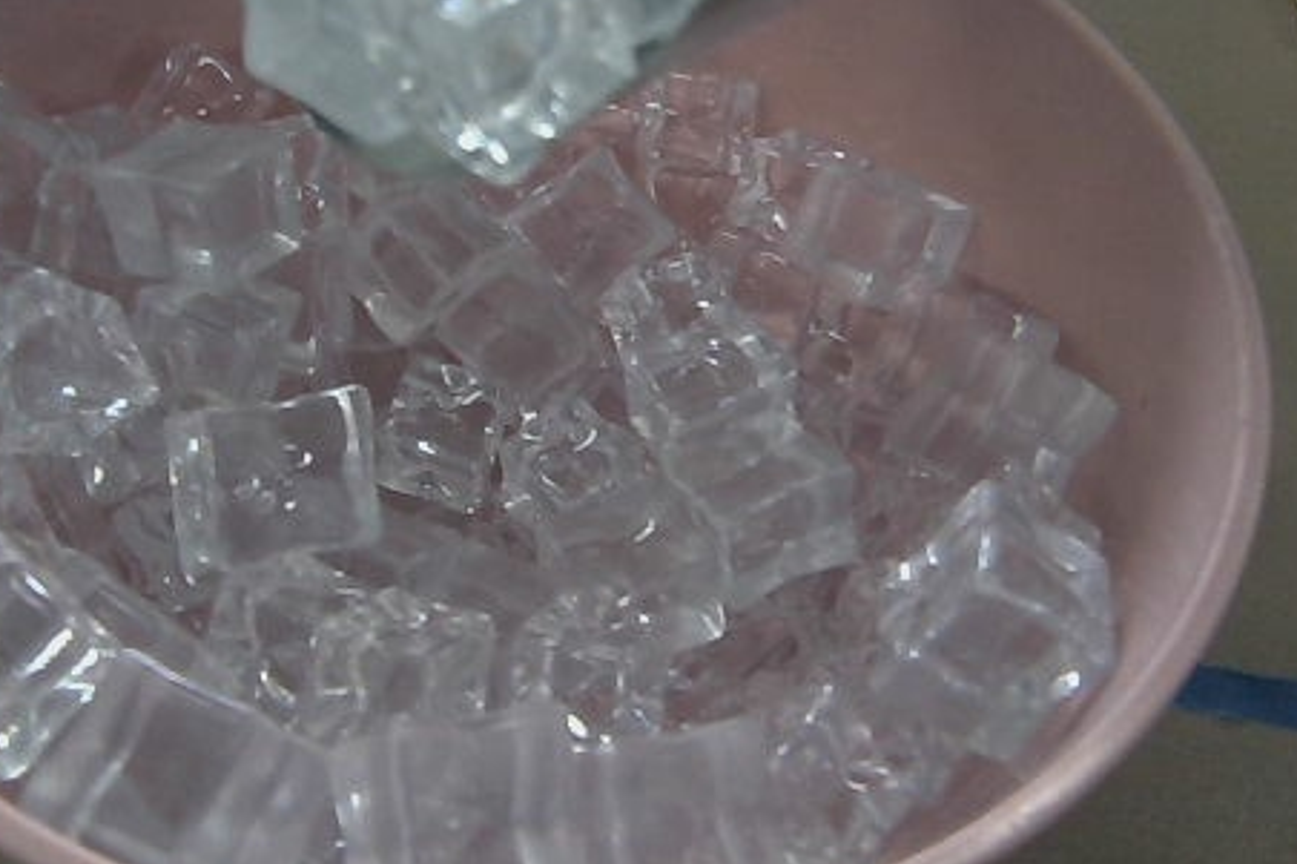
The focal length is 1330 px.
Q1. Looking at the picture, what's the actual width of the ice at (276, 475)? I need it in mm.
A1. 28

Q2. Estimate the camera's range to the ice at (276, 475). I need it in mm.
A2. 188

